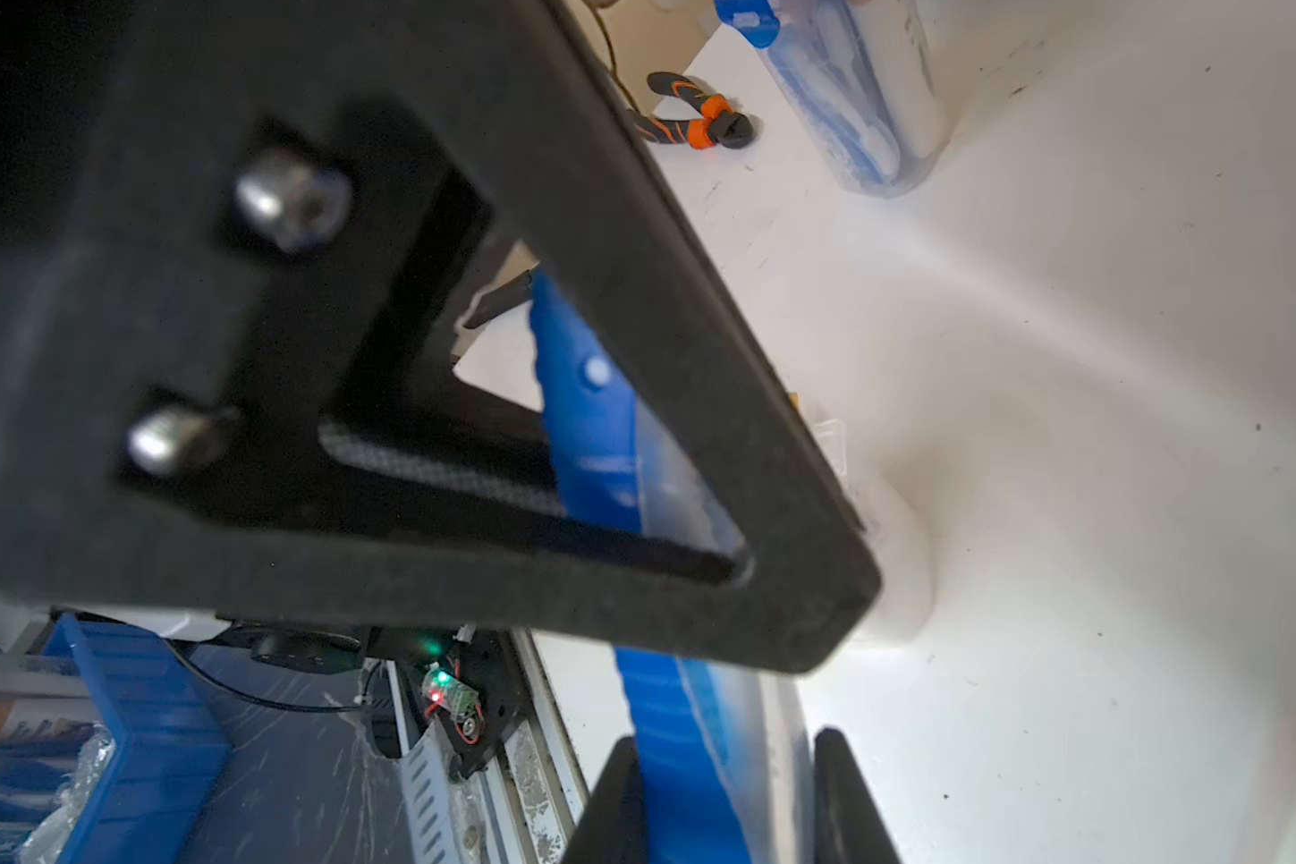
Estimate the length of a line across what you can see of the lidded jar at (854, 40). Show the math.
Real size ≈ 8.1 cm
Edges: (765, 62), (921, 24)
Size in the image = √((921 − 765)² + (62 − 24)²) = 161 px
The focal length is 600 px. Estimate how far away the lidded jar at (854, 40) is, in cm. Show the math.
Depth = focal length × real size ÷ size in the image = 600 × 8.1 ÷ 161 = 30.2 cm
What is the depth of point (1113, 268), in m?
0.271
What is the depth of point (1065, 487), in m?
0.249
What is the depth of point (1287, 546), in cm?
20.5
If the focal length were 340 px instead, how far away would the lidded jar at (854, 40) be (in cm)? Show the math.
Depth = focal length × real size ÷ size in the image = 340 × 8.1 ÷ 161 = 17.1 cm
